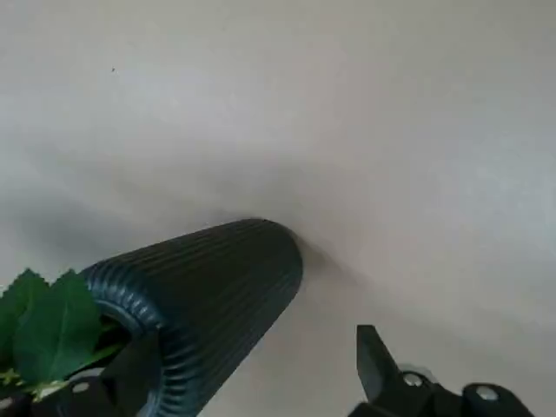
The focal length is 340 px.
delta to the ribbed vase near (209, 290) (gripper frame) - left: 2.8 centimetres, up: 0.9 centimetres, forward: 2.4 centimetres
